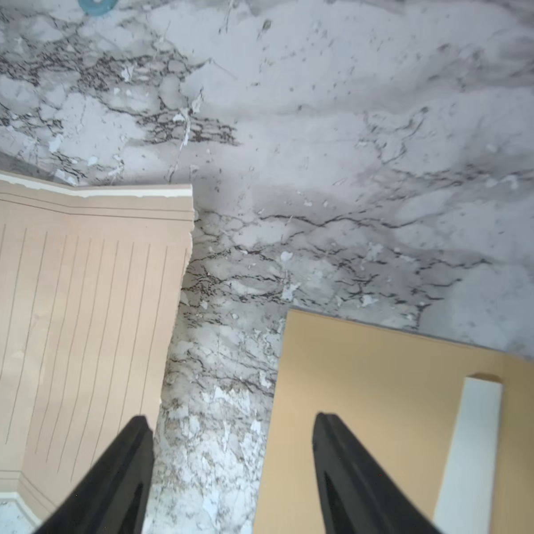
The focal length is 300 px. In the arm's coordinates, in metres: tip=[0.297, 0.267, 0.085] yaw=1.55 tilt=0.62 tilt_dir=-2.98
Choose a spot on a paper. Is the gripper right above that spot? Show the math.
Paper: at (32, 312)
Going straight down, the gripper lands at: (244, 381)
Error right in the picture ≈ -0.138 m
Error up in the picture ≈ 0.035 m
Picture right, in the arm's axes = (cos(yaw), sin(yaw)) = (cos(1.55), sin(1.55)) = (0.021, 1.000)
Picture up, in the arm's axes = (-sin(yaw), cos(yaw)) = (-1.000, 0.021)
Move = error right × picture right + error up × picture up = -0.138 × (0.021, 1.000) + 0.035 × (-1.000, 0.021) = (-0.038, -0.137) m
Target = tip + move = (0.297, 0.267) + (-0.038, -0.137) = (0.259, 0.130) m
Length of the move = √((-0.038)² + (-0.137)²) = 0.142 m
Lined up (within 0.02 m)? 0.142 ≥ 0.02, so no
